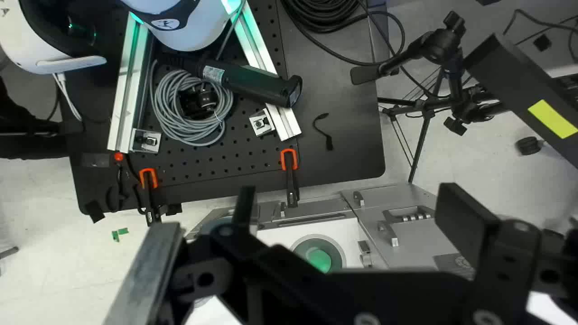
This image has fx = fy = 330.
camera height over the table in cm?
68.0
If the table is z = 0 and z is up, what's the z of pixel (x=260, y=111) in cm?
1.7
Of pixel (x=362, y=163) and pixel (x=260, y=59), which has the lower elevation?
pixel (x=362, y=163)
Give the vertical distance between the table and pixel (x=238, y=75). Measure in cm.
7.3
